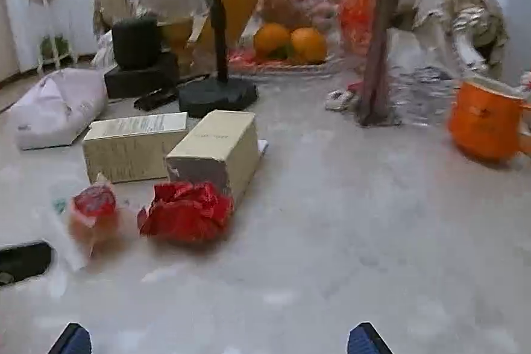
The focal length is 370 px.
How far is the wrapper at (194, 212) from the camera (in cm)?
25.4
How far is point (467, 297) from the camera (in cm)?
20.0
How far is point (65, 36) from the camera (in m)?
3.025
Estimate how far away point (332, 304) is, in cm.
20.9
